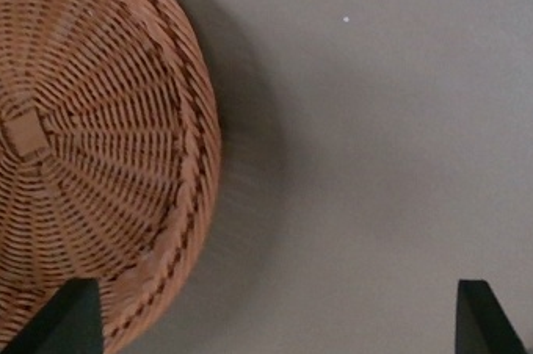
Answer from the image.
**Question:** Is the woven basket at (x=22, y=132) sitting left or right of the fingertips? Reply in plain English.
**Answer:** Left.

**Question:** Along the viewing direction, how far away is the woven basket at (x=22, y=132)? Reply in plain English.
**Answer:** Its depth is about 41.0cm.

